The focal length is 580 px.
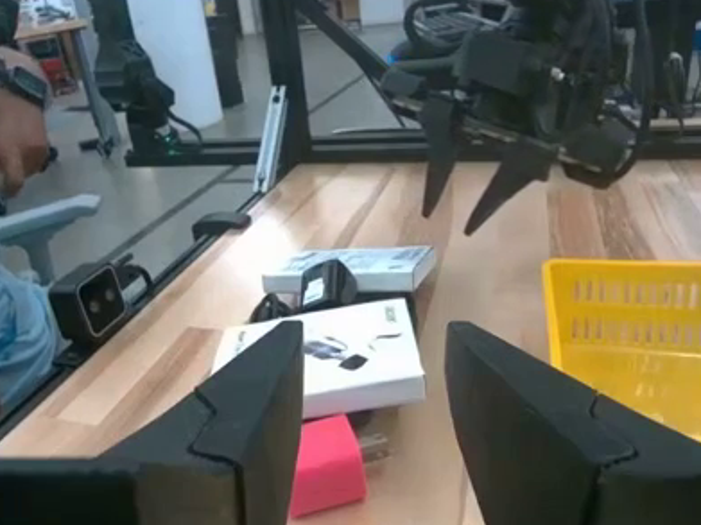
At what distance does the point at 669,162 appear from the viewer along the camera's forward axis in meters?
0.683

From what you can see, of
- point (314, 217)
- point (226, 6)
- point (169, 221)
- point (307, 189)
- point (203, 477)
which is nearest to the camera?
point (203, 477)

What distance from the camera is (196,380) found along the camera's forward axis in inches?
15.16

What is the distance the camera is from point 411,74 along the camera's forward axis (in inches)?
17.88

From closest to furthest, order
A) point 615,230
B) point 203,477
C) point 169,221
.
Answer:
point 203,477, point 615,230, point 169,221

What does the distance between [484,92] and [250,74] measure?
371.4cm

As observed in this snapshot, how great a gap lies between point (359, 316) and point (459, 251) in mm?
193

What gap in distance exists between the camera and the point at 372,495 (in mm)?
292

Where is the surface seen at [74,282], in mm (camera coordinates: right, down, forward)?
(-199, 14, 411)

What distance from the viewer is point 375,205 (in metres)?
0.645

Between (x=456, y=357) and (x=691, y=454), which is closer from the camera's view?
(x=691, y=454)

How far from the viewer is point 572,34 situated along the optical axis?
388mm

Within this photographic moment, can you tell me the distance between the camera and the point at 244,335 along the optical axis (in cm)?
35.7

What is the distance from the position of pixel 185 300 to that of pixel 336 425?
24.3 cm

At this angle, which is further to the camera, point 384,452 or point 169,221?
point 169,221

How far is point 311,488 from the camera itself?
267mm

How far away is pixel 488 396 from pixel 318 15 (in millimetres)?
708

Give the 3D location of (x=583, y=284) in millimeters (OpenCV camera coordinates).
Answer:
(146, 13, 374)

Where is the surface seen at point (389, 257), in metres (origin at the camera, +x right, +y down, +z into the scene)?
(0.030, -0.004, 0.451)

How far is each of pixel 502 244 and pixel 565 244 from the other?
0.173ft

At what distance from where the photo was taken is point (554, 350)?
0.988ft

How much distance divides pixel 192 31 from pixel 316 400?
11.594ft

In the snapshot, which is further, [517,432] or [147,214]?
[147,214]
